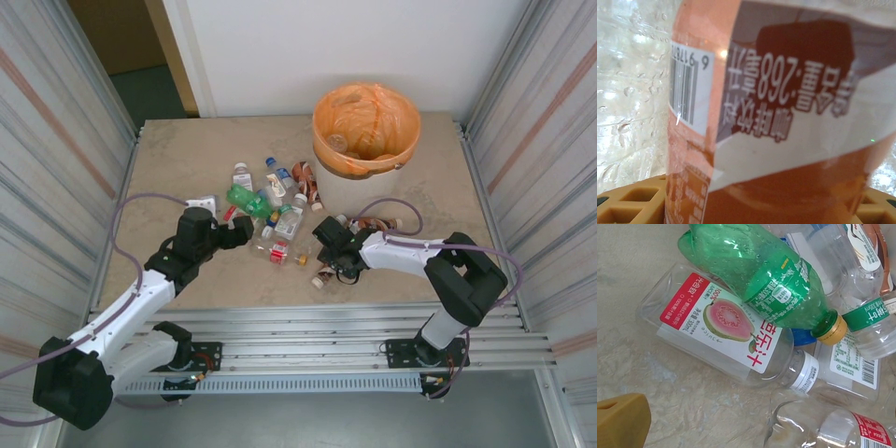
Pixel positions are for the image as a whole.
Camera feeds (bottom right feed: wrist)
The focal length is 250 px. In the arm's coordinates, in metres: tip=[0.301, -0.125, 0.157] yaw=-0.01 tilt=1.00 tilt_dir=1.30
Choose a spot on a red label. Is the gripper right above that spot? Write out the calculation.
Red label: pixel (871, 430)
Where the gripper would land: (707, 424)
Offset right in the picture: about 0.122 m
Offset up in the picture: about -0.004 m
Picture right, in the arm's axes = (cos(yaw), sin(yaw)) = (cos(-0.01), sin(-0.01)) = (1.000, -0.010)
Picture up, in the arm's axes = (-sin(yaw), cos(yaw)) = (0.010, 1.000)
Move = offset right * picture right + offset up * picture up = 0.122 * (1.000, -0.010) + (-0.004) * (0.010, 1.000) = (0.122, -0.005) m
Goal = tip + move = (0.301, -0.125) + (0.122, -0.005) = (0.423, -0.130) m
Distance to move = sqrt(0.122^2 + (-0.005)^2) = 0.122 m
Lined up (within 0.02 m)? 0.122 >= 0.02, so no
